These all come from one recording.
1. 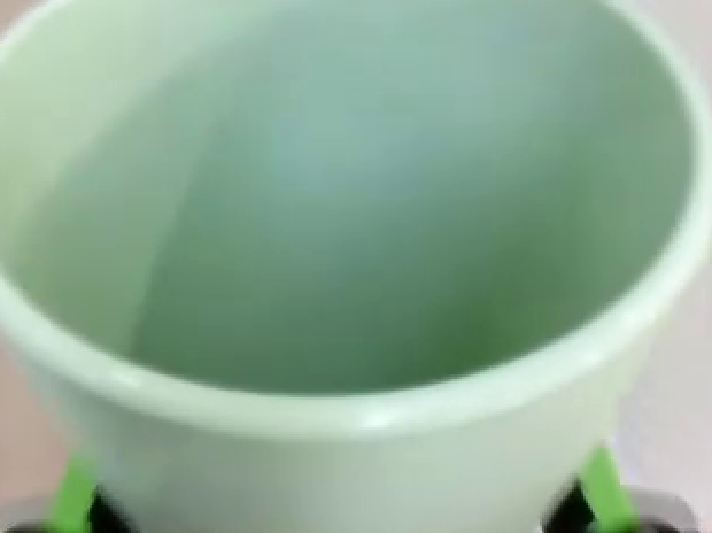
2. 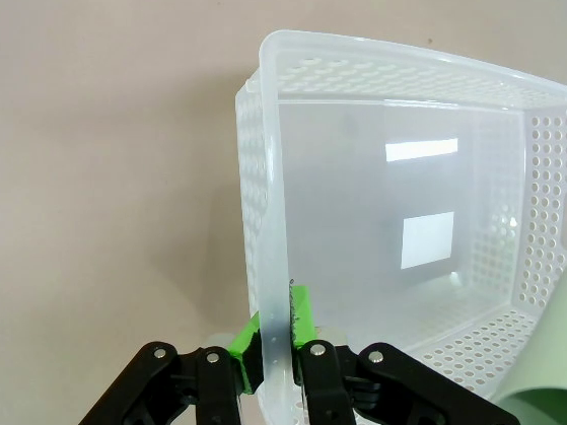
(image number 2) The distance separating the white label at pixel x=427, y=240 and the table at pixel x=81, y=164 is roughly 25.6 centimeters.
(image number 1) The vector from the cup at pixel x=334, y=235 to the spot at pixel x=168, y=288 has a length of 3.2 centimeters.
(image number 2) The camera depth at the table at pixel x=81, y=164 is 20.9 centimeters.
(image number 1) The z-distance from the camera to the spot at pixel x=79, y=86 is 11.3 centimeters.
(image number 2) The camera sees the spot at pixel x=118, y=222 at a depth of 22.2 centimeters.
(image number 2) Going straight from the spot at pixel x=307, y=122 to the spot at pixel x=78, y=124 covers 14.8 centimeters.
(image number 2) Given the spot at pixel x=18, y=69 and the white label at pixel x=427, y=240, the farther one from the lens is the white label at pixel x=427, y=240.
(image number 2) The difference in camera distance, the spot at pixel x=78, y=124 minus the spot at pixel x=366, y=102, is -3.3 centimeters.
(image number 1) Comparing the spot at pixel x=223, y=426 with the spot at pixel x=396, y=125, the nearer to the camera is the spot at pixel x=223, y=426.
